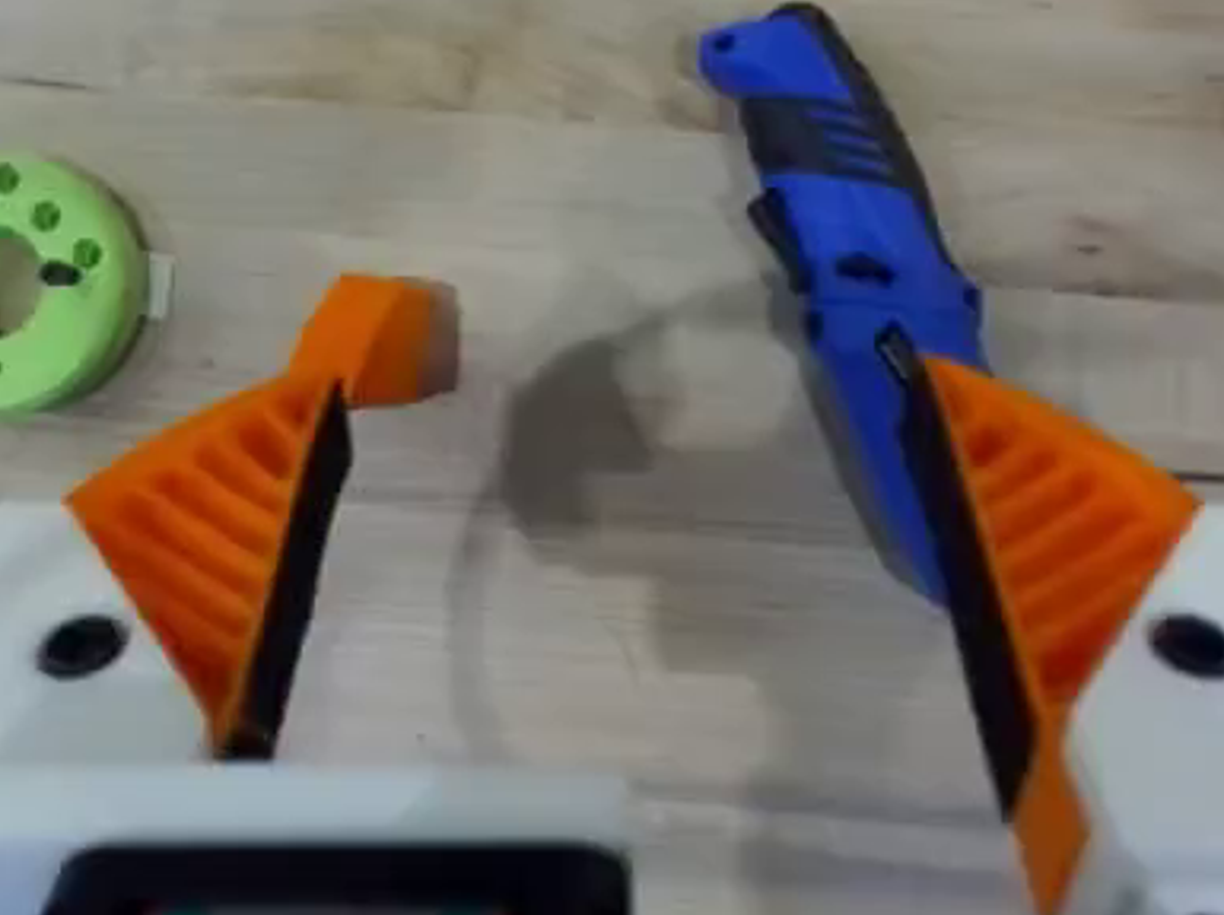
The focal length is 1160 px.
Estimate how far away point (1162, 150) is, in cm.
39.0
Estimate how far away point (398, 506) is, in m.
0.396
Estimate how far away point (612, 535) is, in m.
0.392
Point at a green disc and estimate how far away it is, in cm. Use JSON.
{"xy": [4, 284], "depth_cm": 40.3}
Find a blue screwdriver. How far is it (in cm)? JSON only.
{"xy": [837, 227], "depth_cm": 35.6}
